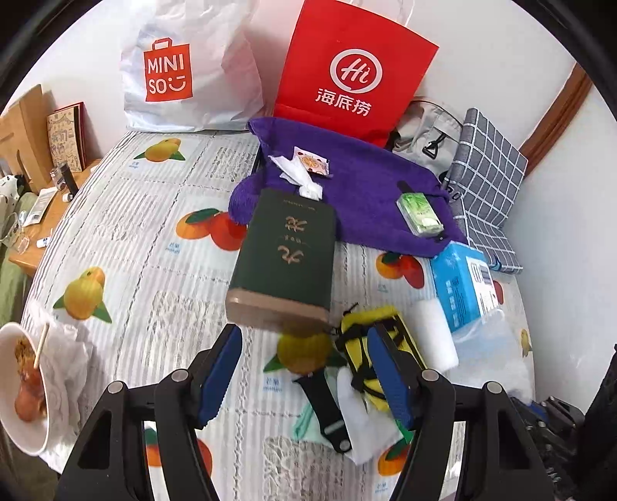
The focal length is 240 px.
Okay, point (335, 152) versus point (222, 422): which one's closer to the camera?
Point (222, 422) is closer to the camera.
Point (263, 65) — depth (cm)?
Roughly 30.3 centimetres from the viewpoint.
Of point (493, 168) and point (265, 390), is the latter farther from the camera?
No
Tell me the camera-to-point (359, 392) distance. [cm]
Roughly 18.3 centimetres from the viewpoint.
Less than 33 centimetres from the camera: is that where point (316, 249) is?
Yes
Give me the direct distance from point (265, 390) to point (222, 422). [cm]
I get 5.0 centimetres.
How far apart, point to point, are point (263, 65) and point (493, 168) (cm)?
That's roughly 49.8 centimetres.
